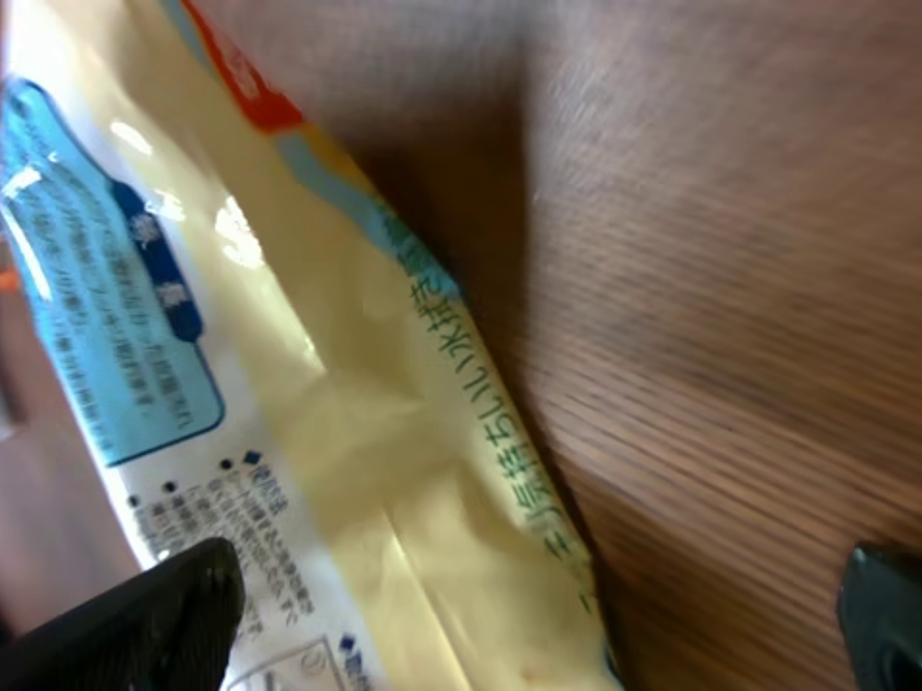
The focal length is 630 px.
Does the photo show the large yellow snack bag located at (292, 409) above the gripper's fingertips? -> yes
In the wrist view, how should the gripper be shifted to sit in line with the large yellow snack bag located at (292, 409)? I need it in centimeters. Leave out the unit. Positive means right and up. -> (-4.5, 1.4)
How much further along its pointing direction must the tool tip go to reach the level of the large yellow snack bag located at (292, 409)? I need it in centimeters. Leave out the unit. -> 2.5
